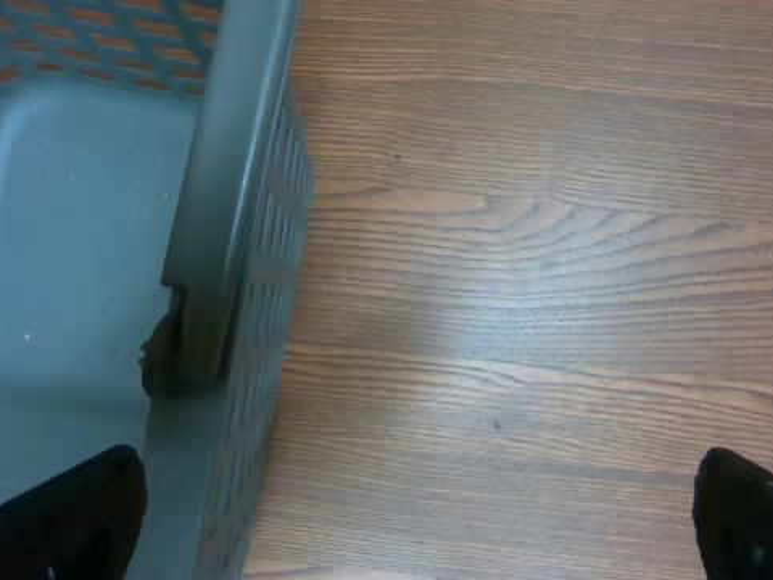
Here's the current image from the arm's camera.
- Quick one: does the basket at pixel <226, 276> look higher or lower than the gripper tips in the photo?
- In the photo, the basket at pixel <226, 276> appears higher than the gripper tips.
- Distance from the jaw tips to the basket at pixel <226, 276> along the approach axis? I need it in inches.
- Close to 2.6 in.
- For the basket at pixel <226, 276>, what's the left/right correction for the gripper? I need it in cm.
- I'd say 5.4 cm to the left.
